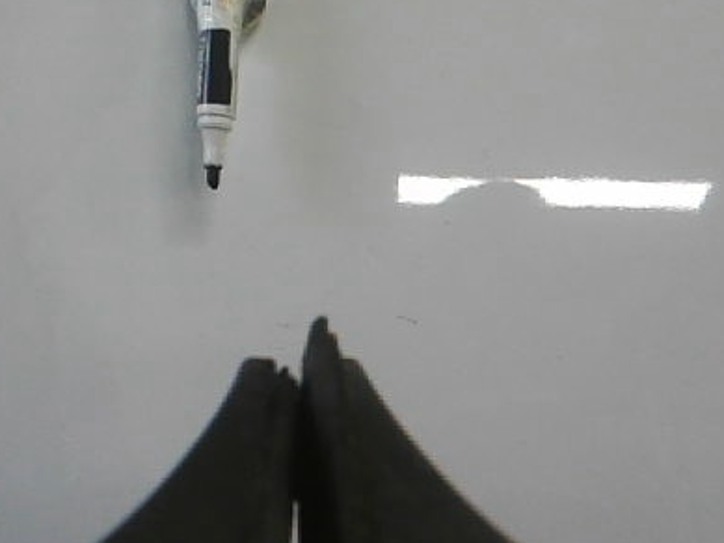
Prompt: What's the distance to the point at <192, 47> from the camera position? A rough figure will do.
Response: ~35 centimetres

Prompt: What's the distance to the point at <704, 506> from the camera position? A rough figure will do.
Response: ~36 centimetres

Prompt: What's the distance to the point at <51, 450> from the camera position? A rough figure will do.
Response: ~35 centimetres

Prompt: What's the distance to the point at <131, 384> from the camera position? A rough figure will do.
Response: ~35 centimetres

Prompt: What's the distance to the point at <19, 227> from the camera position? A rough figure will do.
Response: ~35 centimetres

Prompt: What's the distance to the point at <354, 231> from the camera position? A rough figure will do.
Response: ~35 centimetres

